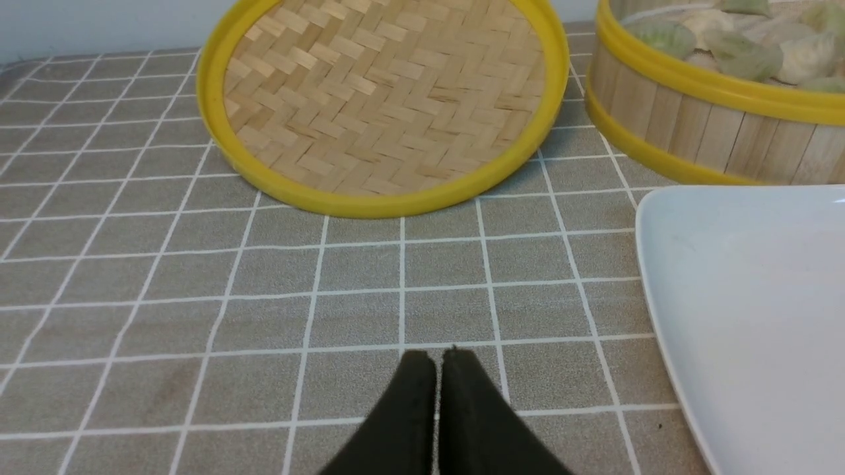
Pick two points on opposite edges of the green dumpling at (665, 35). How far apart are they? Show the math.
Actual span ~ 4.4 cm
Edges: (637, 23), (693, 48)
Apparent span = sqrt((693 - 637)**2 + (48 - 23)**2) = 61 px
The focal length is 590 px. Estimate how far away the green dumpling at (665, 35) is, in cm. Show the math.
Distance from the camera = focal length * actual span / apparent span = 590 * 4.4 / 61 = 42.6 cm
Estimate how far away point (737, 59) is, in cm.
42.5
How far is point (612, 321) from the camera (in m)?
0.300
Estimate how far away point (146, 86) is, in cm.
51.3
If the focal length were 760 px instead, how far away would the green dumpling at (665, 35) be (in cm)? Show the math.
Distance from the camera = focal length * actual span / apparent span = 760 * 4.4 / 61 = 54.8 cm
